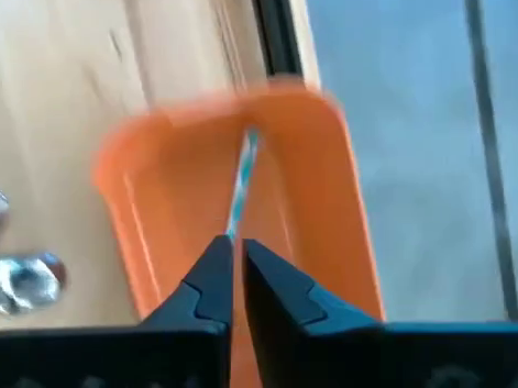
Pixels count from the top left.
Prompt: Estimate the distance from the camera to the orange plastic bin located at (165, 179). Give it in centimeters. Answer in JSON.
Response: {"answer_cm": 25.9}

